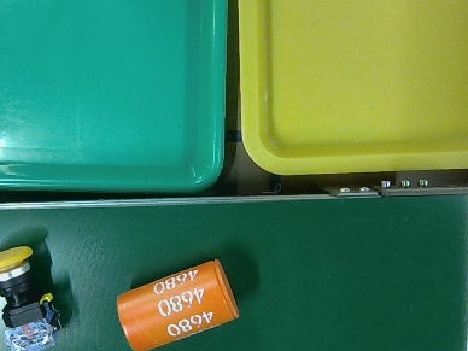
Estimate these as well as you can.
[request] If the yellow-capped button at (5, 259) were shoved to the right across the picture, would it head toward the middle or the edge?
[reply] the middle
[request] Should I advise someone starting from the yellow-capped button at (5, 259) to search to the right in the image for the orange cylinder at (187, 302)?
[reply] yes
